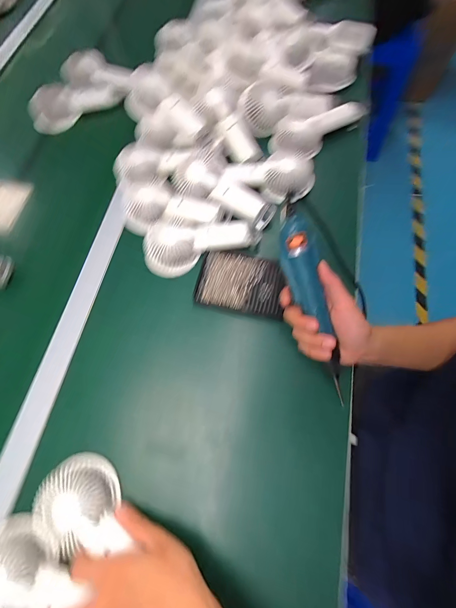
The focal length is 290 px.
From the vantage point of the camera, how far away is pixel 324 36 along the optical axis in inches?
22.83

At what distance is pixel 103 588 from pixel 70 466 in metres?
0.12

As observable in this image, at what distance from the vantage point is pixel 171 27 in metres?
0.62

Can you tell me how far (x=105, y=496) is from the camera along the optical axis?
33.0 centimetres

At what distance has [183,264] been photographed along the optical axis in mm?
454

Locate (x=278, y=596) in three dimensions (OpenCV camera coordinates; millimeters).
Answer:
(55, 318, 314)

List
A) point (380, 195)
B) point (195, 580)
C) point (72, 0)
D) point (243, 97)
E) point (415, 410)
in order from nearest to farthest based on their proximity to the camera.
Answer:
1. point (195, 580)
2. point (415, 410)
3. point (243, 97)
4. point (72, 0)
5. point (380, 195)

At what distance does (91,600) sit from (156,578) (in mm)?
70

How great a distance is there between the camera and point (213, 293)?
420mm

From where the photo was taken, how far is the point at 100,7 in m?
1.01

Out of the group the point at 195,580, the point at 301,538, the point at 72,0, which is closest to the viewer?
the point at 195,580

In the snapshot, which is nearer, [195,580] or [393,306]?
[195,580]

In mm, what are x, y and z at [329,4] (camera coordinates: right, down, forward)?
(263, -777, 749)

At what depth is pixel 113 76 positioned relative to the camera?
604 millimetres

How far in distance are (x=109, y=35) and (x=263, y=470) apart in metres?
1.52

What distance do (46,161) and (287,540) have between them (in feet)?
2.95

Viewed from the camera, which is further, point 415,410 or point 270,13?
point 270,13

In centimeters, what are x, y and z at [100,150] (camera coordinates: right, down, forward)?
(-29.4, -35.5, 66.8)

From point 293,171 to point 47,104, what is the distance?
20.66 inches

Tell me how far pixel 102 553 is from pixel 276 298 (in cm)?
35.9

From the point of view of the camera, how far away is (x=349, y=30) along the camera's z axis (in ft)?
1.77

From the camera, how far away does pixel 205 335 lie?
0.49 meters

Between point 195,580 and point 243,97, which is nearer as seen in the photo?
point 195,580
